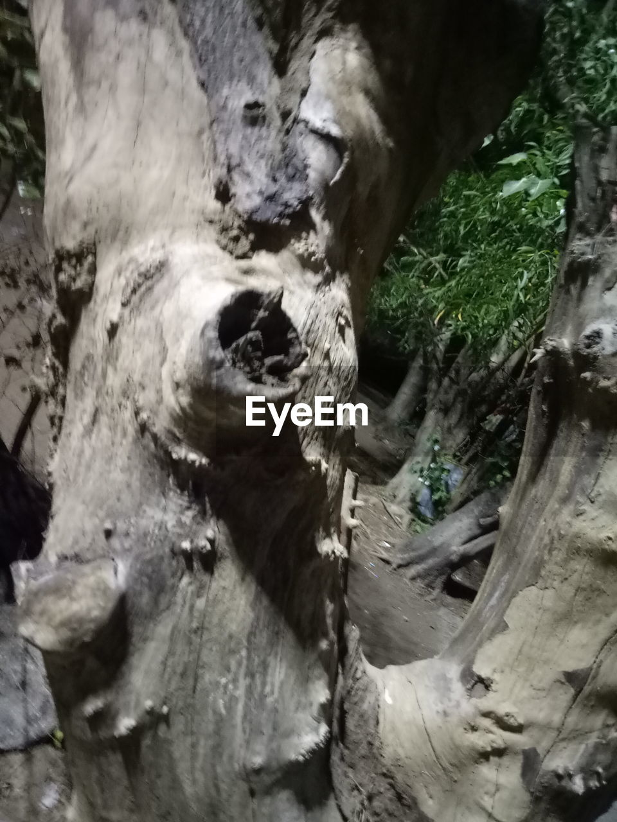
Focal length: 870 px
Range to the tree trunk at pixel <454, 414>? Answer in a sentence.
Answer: Relative to the camera, the tree trunk at pixel <454, 414> sits at a depth of 3.33 m.
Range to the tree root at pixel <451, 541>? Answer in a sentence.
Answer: Relative to the camera, the tree root at pixel <451, 541> sits at a depth of 3.06 m.
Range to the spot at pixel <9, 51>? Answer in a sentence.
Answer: Relative to the camera, the spot at pixel <9, 51> sits at a depth of 1.94 m.
